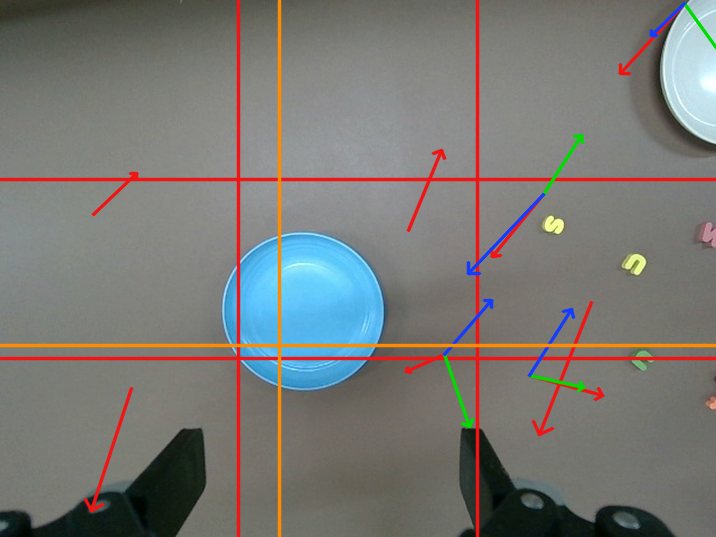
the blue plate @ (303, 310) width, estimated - 8 in.
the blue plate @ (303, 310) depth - 22 in.
